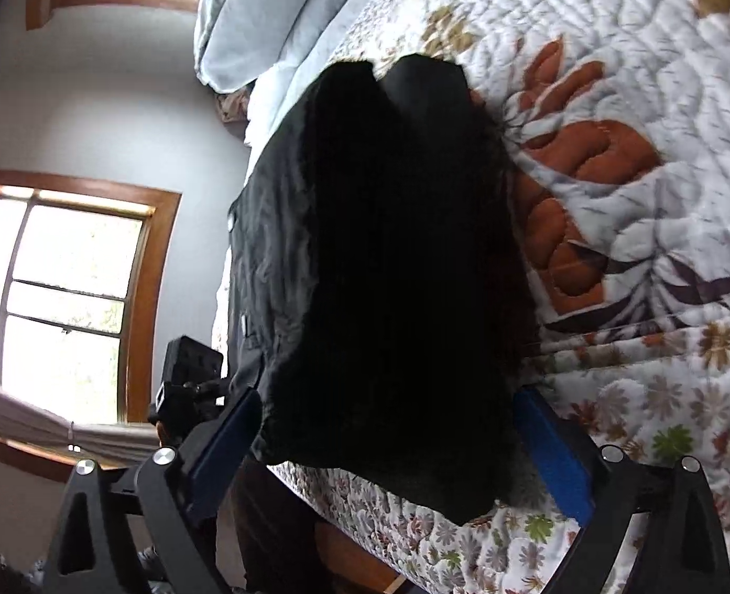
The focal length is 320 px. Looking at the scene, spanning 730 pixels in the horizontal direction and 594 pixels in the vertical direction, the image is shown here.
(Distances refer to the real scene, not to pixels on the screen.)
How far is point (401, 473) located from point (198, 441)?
0.079 meters

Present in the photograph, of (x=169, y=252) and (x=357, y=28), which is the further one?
(x=169, y=252)

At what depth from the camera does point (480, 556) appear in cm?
10.9

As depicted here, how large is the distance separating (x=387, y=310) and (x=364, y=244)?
0.079 ft

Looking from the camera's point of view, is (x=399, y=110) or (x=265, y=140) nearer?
(x=399, y=110)

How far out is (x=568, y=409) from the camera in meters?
0.093

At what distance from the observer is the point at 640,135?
71 mm

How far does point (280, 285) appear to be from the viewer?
126 mm

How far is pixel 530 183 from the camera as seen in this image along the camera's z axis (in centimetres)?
11.9

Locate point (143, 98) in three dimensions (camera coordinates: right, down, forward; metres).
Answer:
(-1.719, -1.491, 1.680)

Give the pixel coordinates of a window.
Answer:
(72, 296)

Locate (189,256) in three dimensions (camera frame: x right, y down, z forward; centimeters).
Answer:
(-107.1, -24.5, 175.3)

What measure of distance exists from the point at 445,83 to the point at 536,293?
0.110 m

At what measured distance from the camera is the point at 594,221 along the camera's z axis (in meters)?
0.090

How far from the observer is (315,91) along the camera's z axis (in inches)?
4.34

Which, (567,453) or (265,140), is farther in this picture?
(265,140)

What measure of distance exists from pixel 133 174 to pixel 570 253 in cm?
233.3

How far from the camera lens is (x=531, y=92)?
0.386 ft
